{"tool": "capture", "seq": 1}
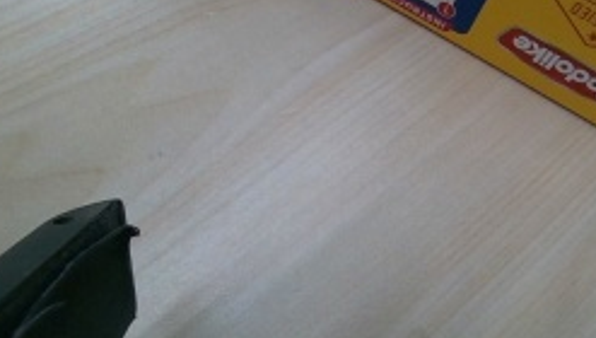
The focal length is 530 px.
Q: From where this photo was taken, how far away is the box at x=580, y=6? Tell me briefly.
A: Roughly 137 mm.
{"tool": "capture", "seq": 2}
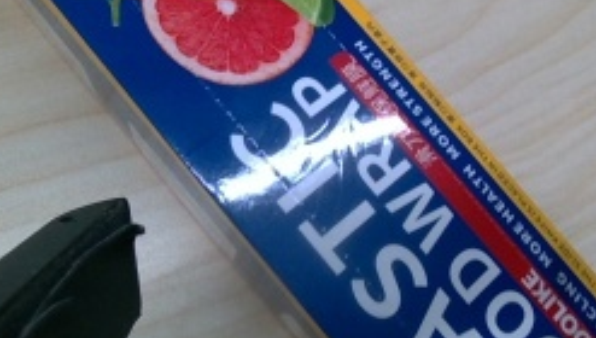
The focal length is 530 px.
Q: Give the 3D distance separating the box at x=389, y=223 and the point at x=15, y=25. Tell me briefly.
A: Best guess: 122 mm.
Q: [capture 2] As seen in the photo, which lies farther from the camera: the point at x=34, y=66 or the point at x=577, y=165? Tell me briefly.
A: the point at x=577, y=165
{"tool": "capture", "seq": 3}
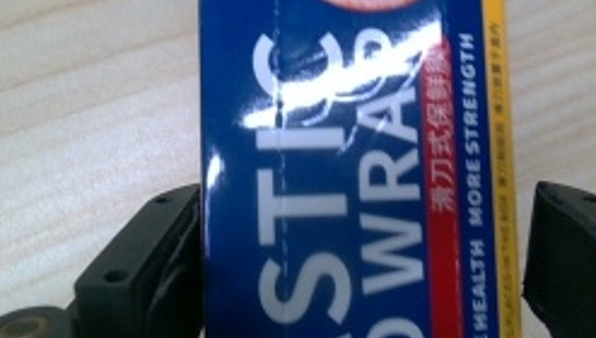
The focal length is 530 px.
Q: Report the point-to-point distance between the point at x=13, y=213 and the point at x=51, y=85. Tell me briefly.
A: Somewhere around 32 mm.
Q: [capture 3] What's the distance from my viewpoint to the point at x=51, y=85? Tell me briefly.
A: Somewhere near 131 mm.
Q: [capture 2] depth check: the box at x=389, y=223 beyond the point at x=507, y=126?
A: No.
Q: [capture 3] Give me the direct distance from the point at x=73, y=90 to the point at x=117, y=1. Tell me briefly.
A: approx 25 mm
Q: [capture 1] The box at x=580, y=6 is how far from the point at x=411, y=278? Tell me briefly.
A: I get 85 mm.
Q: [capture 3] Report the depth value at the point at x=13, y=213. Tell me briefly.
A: Roughly 128 mm from the viewpoint.
